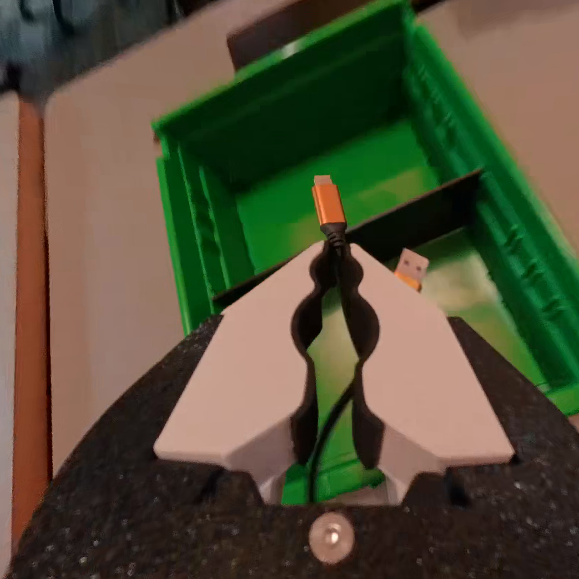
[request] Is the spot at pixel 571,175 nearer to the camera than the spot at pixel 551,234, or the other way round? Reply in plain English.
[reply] The spot at pixel 551,234 is nearer the lens.
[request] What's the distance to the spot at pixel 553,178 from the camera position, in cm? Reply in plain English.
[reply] Roughly 27.0 centimeters.
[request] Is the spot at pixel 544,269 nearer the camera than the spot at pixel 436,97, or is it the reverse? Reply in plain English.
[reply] The spot at pixel 544,269 is closer.
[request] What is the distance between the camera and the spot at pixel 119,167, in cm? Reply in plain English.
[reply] That's 46.1 centimeters.
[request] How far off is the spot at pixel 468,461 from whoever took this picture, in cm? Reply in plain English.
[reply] Maybe 6.0 centimeters.
